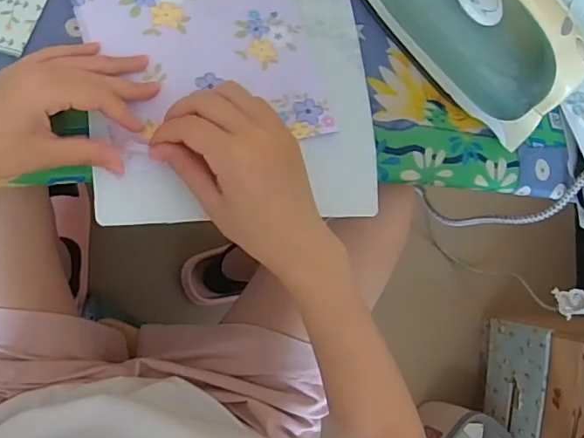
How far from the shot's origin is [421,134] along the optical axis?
41.7 cm

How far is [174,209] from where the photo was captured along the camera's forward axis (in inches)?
13.94

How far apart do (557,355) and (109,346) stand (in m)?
0.715

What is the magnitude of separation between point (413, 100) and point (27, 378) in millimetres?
409

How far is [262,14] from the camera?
0.378 meters

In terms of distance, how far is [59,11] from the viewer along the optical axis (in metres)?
0.332

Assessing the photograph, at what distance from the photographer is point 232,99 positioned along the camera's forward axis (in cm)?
32.2

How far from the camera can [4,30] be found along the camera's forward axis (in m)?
0.317

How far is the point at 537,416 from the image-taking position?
2.742ft

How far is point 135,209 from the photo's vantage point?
345 millimetres

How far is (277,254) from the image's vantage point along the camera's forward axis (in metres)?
0.321

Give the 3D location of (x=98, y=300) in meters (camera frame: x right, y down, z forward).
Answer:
(-0.289, 0.120, 0.760)

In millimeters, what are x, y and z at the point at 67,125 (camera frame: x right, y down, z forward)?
(-141, -65, 326)

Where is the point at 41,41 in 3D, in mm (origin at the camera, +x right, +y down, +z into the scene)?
(-159, -129, 328)
